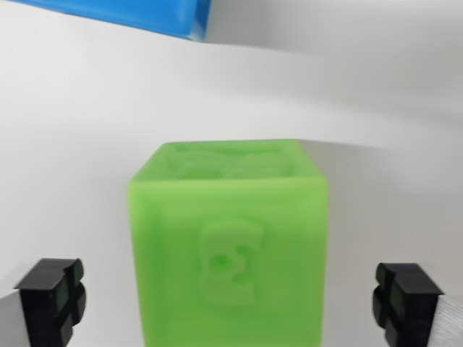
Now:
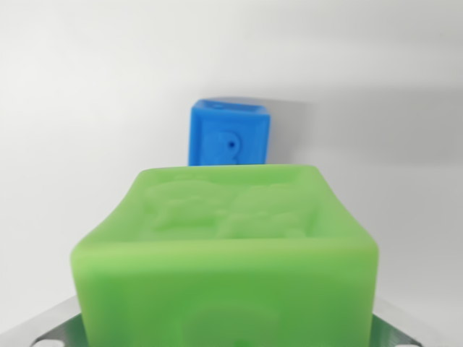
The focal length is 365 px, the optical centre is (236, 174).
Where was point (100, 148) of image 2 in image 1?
out of view
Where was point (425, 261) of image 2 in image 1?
out of view
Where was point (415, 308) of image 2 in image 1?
out of view
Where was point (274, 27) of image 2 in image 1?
out of view
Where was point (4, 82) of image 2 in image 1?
out of view
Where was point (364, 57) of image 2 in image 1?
out of view
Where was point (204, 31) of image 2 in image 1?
out of view
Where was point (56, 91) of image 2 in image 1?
out of view
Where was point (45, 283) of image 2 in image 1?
out of view
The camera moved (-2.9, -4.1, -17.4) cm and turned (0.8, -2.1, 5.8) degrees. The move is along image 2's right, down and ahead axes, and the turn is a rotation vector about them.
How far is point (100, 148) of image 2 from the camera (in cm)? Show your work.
Same point in image 1: out of view, so can't triangulate
Depth ≈ 30.8 cm
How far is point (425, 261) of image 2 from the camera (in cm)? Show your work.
Same point in image 1: out of view, so can't triangulate
Depth ≈ 33.4 cm
